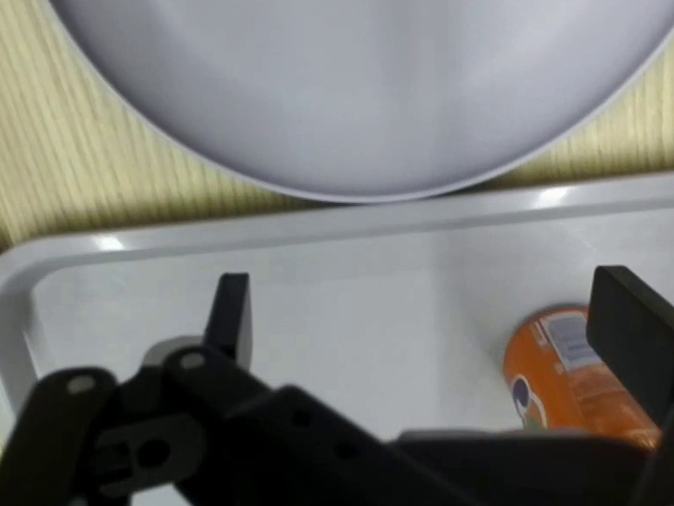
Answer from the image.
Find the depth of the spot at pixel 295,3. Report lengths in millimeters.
244
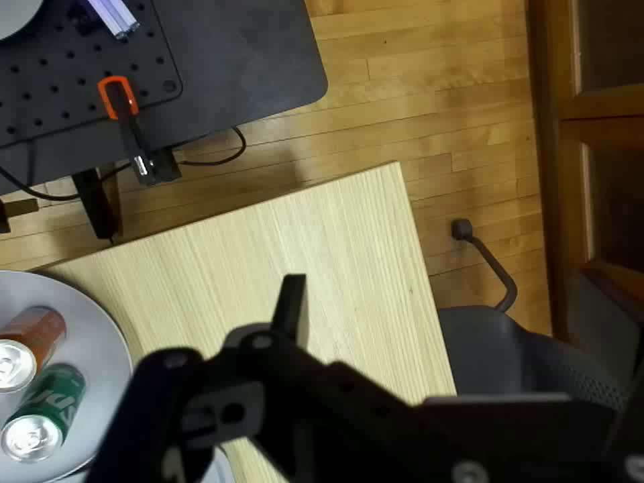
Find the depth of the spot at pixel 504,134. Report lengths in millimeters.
1423
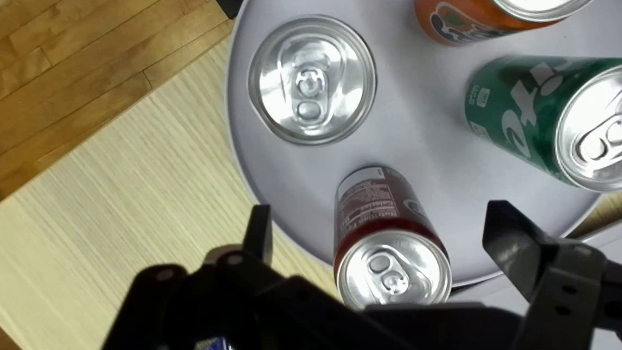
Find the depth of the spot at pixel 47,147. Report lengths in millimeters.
1060
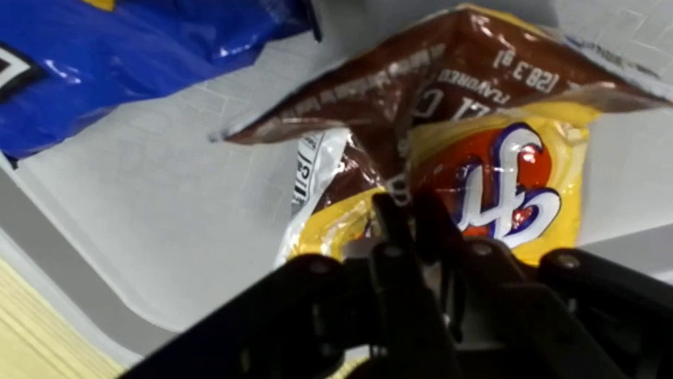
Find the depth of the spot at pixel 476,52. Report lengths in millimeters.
139
